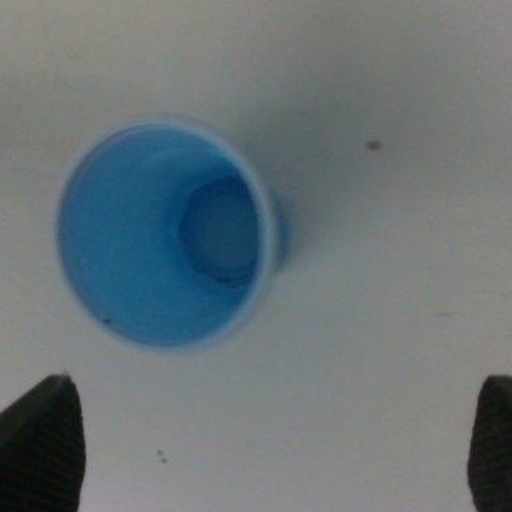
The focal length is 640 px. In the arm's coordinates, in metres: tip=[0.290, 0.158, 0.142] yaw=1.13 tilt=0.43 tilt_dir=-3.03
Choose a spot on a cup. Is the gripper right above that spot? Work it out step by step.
Cup: at (171, 233)
Where the gripper would land: (339, 346)
Gap right in the picture: about -0.066 m
Gap up in the picture: about 0.044 m
Picture right, in the arm's axes = (cos(yaw), sin(yaw)) = (cos(1.13), sin(1.13)) = (0.427, 0.904)
Picture up, in the arm's axes = (-sin(yaw), cos(yaw)) = (-0.904, 0.427)
Move = gap right * picture right + gap up * picture up = -0.066 * (0.427, 0.904) + 0.044 * (-0.904, 0.427) = (-0.068, -0.041) m
Target = tip + move = (0.290, 0.158) + (-0.068, -0.041) = (0.222, 0.117) m
Distance to move = sqrt((-0.068)^2 + (-0.041)^2) = 0.079 m
Lined up (within 0.02 m)? 0.079 >= 0.02, so no
